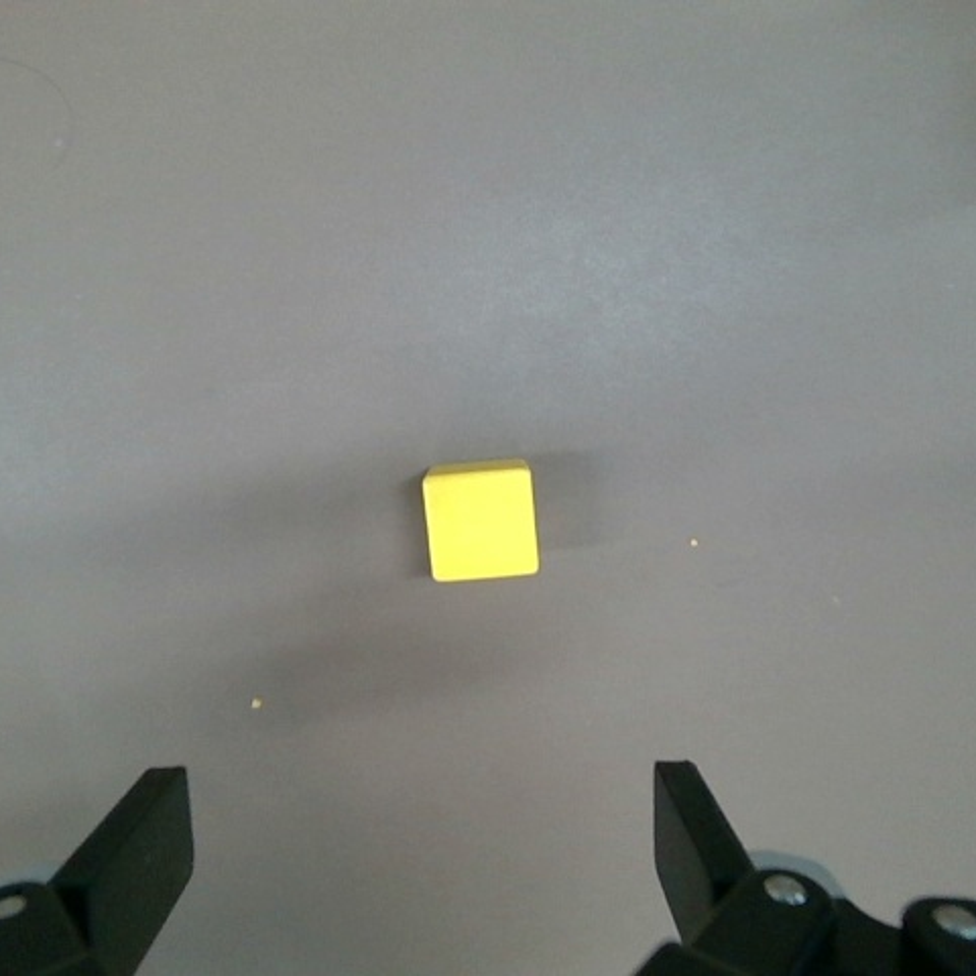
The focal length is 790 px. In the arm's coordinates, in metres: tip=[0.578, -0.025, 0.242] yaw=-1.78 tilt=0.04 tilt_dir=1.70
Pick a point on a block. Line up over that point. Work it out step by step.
Block: pixel (482, 521)
Where the gripper would land: (461, 566)
Offset right in the picture ≈ 0.011 m
Offset up in the picture ≈ 0.022 m
Picture right, in the arm's axes = (cos(yaw), sin(yaw)) = (cos(-1.78), sin(-1.78)) = (-0.208, -0.978)
Picture up, in the arm's axes = (-sin(yaw), cos(yaw)) = (0.978, -0.208)
Move = offset right * picture right + offset up * picture up = 0.011 * (-0.208, -0.978) + 0.022 * (0.978, -0.208) = (0.019, -0.015) m
Goal = tip + move = (0.578, -0.025) + (0.019, -0.015) = (0.597, -0.040) m
Distance to move = sqrt(0.019^2 + (-0.015)^2) = 0.024 m
Lined up to begin with (within 0.02 m)? 0.024 >= 0.02, so no
